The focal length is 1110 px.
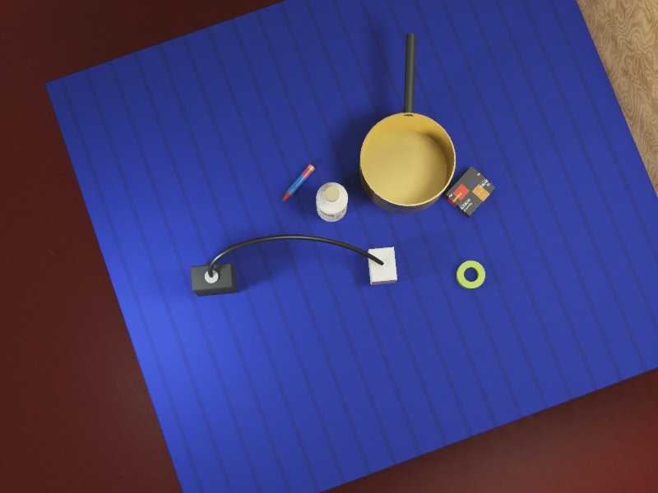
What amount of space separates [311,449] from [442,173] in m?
0.661

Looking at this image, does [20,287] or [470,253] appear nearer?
[470,253]

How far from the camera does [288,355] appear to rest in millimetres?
2380

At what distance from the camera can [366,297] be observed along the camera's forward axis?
239.9 cm

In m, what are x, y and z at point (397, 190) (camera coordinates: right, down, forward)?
(0.150, -0.123, 2.430)

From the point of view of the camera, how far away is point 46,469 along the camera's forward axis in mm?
3123

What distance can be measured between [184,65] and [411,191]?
57.7cm

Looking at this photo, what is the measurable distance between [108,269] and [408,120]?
28.36 inches

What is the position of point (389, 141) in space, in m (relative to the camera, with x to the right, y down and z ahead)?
(0.133, -0.230, 2.446)

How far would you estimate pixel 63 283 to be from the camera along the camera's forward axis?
320.0cm

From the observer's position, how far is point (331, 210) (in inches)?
91.14

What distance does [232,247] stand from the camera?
2215mm

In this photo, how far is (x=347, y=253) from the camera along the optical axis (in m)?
2.413

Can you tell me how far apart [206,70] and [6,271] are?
108.9 centimetres

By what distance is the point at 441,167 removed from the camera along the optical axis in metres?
2.438

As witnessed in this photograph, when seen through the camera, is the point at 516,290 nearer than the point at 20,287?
Yes
